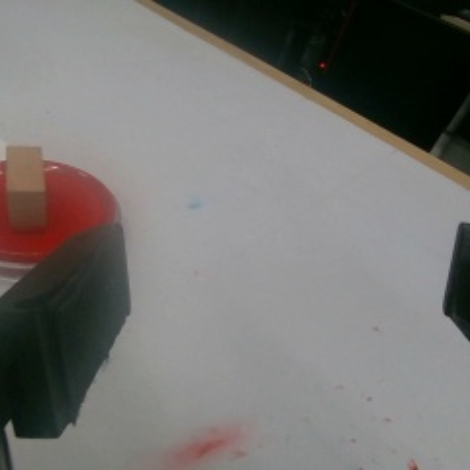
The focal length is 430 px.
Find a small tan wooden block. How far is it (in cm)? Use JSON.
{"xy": [24, 161], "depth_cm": 18.9}
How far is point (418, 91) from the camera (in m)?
1.64
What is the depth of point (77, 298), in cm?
7.2
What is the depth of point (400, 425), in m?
0.19
